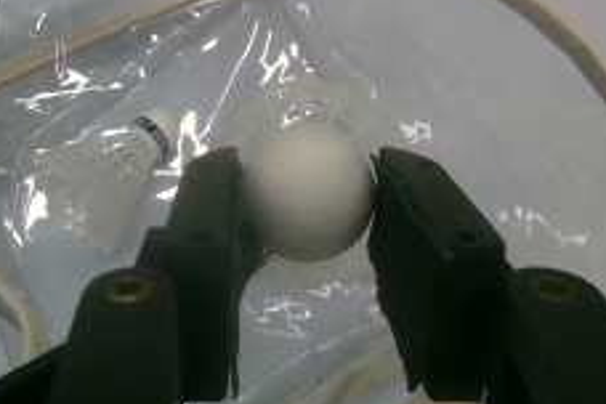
Question: Hit the feathered shuttlecock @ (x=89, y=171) sideways toward the farthest side edge of the frame. Which way is that, right or left?
Answer: Right

Question: A speaker who always confuses left and right asks for 'the left one' of the feathered shuttlecock and the white ball in this picture. Which do they actually want, the white ball or the feathered shuttlecock?
Answer: The white ball

Question: Suppose you skip the white ball except when it is farther from the camera than the feathered shuttlecock. Do you skip the white ball?
Answer: Yes

